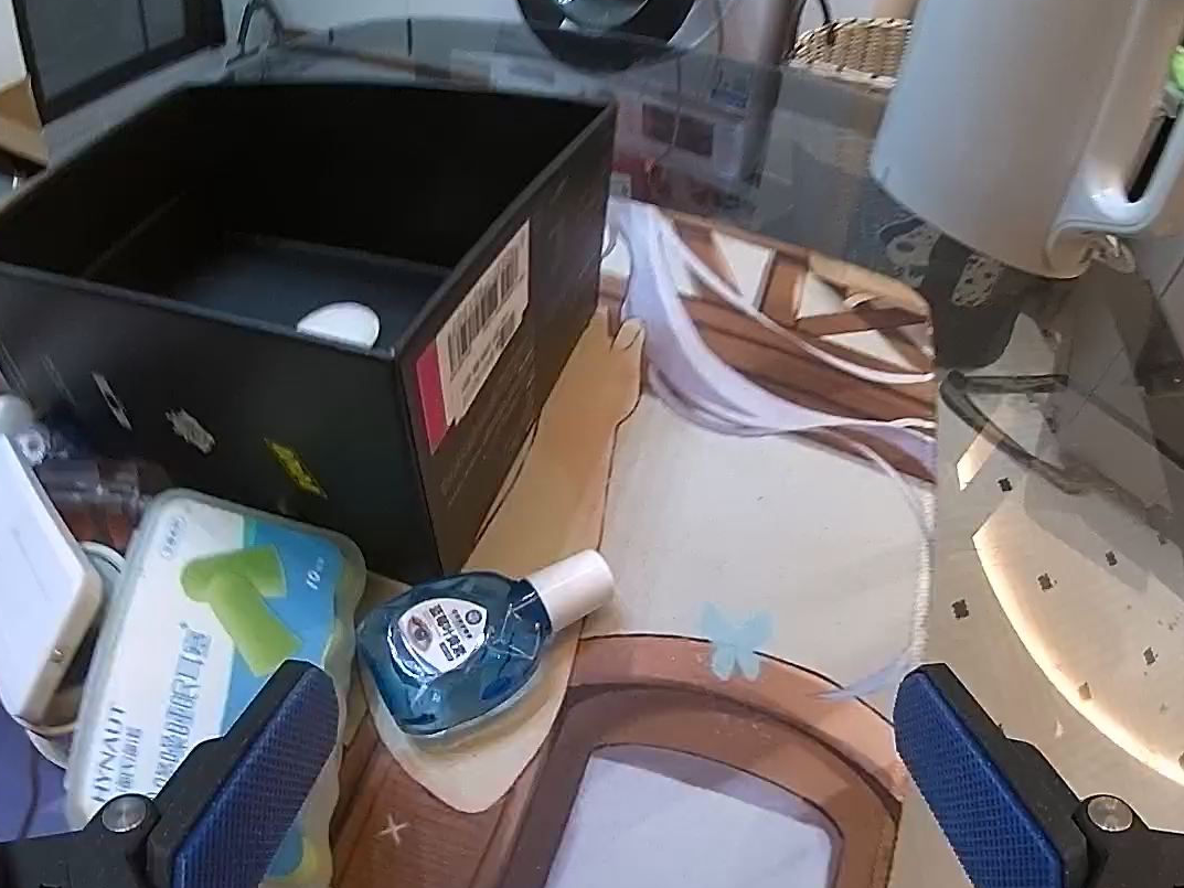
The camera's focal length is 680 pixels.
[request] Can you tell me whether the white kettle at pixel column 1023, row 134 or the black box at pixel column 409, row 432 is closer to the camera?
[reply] the black box
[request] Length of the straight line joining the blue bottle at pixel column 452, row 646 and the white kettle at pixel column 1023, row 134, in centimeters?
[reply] about 32.4 centimeters
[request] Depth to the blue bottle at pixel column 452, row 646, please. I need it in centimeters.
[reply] about 12.9 centimeters
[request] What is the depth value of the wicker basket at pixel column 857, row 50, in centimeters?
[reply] about 77.7 centimeters
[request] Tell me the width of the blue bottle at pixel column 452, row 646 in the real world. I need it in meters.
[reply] about 0.027 meters
